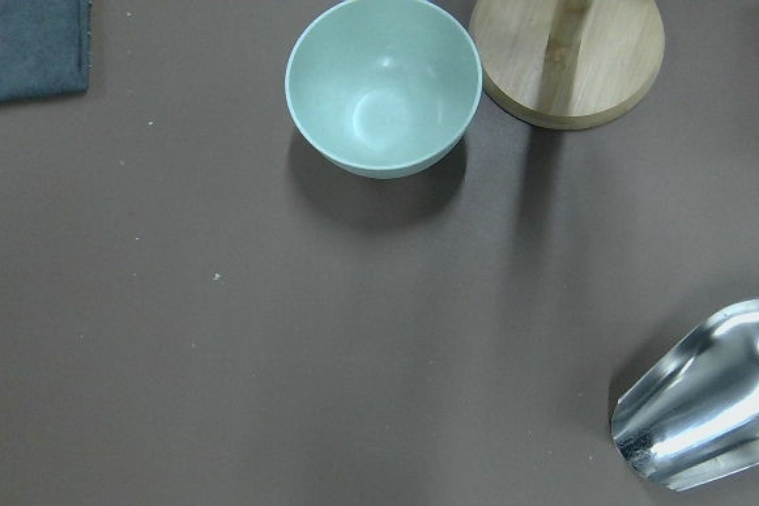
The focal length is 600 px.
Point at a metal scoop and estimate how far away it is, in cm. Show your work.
Location: (741, 395)
Opposite edges: (705, 322), (757, 463)
Size in the image = sqrt((757 - 705)**2 + (463 - 322)**2) = 150 px
Real size ~ 9.4 cm
Distance = focal length * real size / size in the image = 600 * 9.4 / 150 = 37.6 cm
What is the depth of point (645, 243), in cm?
44.1
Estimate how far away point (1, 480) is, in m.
0.421
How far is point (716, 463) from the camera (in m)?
0.386
